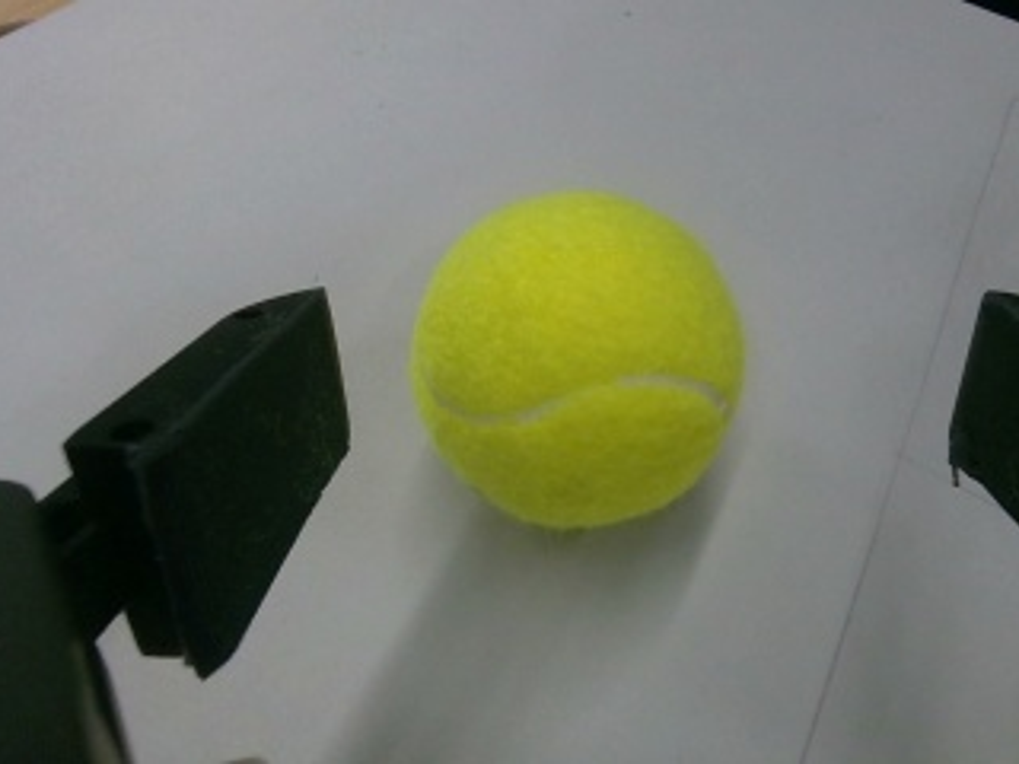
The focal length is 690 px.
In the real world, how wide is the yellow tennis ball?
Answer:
0.06 m, roughly.
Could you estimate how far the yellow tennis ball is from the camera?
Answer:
Approximately 0.11 m.
